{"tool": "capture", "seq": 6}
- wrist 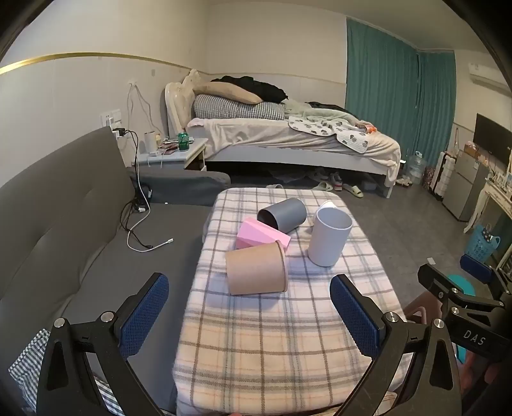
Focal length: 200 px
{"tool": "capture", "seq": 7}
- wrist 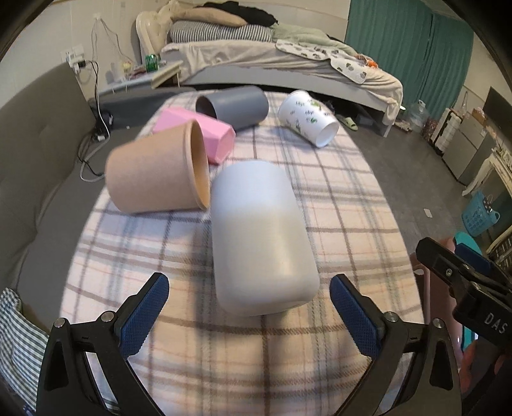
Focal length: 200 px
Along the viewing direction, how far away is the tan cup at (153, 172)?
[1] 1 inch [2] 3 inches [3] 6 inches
3
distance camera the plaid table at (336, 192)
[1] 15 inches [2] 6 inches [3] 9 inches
3
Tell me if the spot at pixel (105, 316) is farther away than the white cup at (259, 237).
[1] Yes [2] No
2
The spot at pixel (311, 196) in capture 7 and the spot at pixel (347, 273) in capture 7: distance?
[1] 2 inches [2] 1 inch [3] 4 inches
3
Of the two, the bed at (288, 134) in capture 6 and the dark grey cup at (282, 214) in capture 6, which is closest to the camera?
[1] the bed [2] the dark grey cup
2
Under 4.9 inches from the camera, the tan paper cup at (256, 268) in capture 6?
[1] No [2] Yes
1
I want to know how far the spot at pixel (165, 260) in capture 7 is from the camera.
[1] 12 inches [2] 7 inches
2
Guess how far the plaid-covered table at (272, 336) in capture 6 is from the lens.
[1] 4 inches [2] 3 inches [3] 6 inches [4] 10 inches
4
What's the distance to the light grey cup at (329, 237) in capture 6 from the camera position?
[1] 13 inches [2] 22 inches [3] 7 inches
1
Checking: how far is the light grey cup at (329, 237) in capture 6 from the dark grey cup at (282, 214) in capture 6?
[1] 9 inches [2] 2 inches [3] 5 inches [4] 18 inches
3
